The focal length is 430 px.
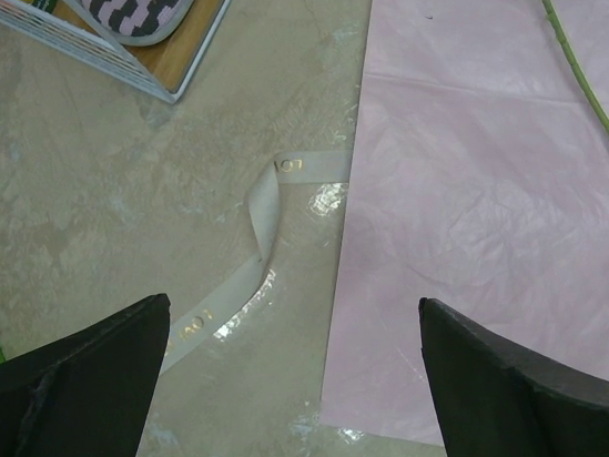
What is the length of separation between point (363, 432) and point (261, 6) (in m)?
0.340

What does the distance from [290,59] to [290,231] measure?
136 mm

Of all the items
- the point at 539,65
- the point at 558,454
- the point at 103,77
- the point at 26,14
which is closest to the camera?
the point at 558,454

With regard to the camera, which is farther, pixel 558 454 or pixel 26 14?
pixel 26 14

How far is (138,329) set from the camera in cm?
12.2

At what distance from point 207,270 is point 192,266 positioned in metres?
0.013

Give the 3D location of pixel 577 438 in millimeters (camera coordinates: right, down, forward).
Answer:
(39, 30, 60)

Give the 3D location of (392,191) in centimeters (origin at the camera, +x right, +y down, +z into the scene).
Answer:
(6.6, -2.8, 32.6)

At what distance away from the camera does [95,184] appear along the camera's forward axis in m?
0.348

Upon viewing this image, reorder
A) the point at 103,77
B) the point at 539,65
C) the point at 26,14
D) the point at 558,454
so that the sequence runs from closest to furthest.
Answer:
the point at 558,454 → the point at 26,14 → the point at 539,65 → the point at 103,77

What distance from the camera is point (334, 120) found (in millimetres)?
336

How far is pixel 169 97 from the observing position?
334mm

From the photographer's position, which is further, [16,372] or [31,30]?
[31,30]

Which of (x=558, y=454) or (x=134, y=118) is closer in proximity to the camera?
(x=558, y=454)

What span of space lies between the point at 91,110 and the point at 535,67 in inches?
13.79

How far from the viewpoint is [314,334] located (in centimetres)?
32.7

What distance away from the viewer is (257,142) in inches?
13.38

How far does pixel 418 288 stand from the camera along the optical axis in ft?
1.050

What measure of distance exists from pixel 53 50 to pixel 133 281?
0.658 feet

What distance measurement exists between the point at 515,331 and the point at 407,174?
14.1 cm

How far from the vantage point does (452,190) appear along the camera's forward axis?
1.060 feet

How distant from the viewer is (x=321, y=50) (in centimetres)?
34.1

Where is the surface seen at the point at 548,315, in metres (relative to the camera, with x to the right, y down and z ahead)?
(0.180, 0.064, 0.311)
